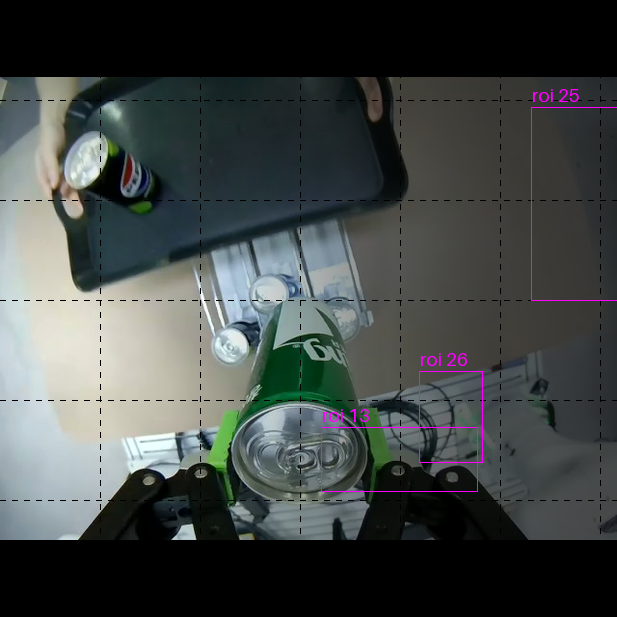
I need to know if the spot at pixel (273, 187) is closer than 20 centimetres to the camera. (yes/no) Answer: no
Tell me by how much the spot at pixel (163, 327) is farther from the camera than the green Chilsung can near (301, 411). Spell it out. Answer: forty-eight centimetres
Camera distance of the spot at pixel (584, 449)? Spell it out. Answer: forty centimetres
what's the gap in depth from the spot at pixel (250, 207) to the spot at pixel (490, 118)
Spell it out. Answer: ten centimetres
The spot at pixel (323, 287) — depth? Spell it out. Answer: fifty-five centimetres
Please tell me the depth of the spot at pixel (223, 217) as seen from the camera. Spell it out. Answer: forty-one centimetres
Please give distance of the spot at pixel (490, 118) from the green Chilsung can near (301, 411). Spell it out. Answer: sixty-four centimetres
